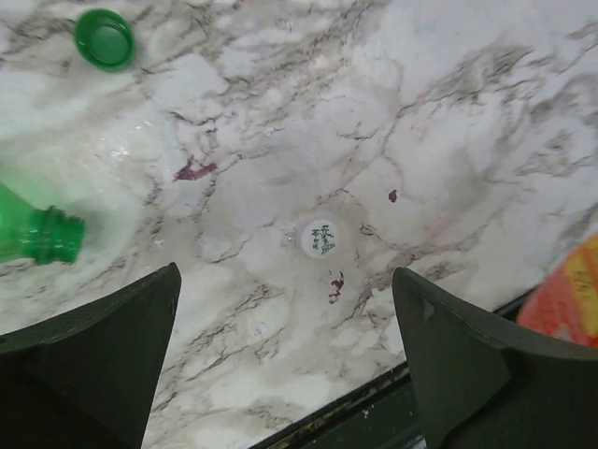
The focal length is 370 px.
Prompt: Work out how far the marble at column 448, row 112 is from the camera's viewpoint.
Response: ~285 millimeters

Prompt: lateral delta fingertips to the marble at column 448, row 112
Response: right: 122 millimeters

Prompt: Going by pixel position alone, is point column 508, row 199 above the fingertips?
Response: yes

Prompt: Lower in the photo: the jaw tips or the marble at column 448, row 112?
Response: the jaw tips

